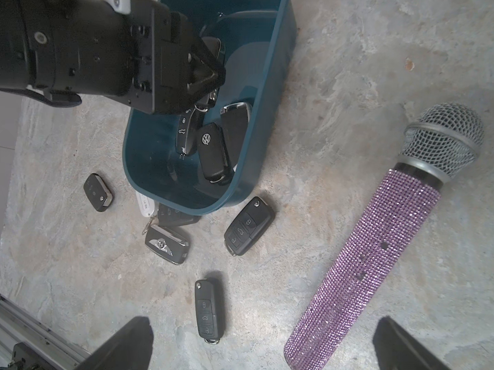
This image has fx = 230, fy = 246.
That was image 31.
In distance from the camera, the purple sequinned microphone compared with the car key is closer.
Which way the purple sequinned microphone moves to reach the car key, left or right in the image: left.
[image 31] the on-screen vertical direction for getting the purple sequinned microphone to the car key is down
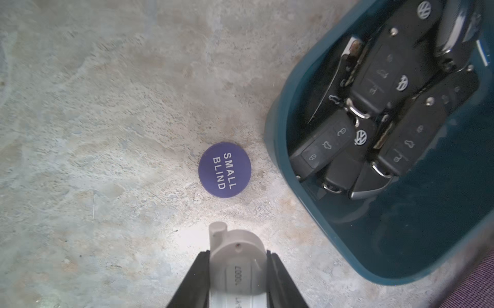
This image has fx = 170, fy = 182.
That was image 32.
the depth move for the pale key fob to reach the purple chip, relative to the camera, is farther
